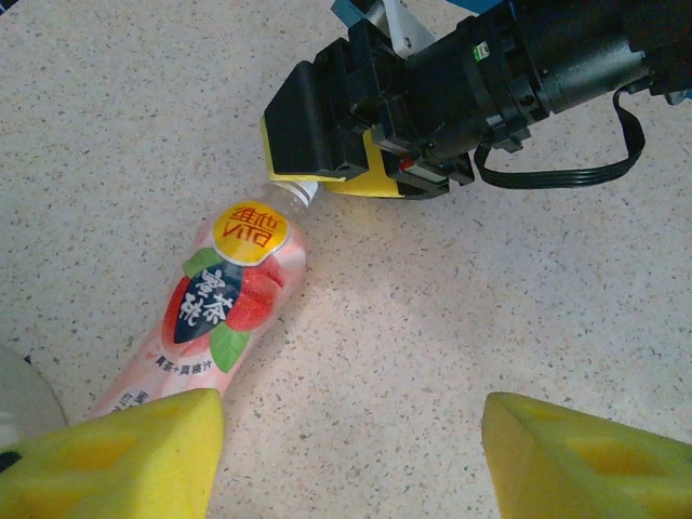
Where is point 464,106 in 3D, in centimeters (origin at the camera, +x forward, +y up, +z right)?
(19.2, 7.0, 5.4)

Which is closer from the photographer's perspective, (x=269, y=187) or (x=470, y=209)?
(x=269, y=187)

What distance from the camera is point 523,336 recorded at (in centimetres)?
28.2

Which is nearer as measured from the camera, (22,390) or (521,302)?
(22,390)

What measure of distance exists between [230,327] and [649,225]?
31.0 cm

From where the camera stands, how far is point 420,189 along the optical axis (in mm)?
261

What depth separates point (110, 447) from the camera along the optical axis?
0.070 m

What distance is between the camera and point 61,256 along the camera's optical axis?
0.959ft

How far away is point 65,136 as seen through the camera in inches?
12.90

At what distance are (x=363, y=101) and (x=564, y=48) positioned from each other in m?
0.084

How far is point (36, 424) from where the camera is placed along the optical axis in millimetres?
225

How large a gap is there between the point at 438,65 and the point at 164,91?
0.822ft

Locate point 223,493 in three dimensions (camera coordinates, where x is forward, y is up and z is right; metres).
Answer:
(0.244, -0.137, -0.072)

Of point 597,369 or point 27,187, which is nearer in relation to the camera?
point 597,369

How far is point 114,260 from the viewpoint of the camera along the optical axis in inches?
11.53

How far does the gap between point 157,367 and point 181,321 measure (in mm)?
25

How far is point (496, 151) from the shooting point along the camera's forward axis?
334mm
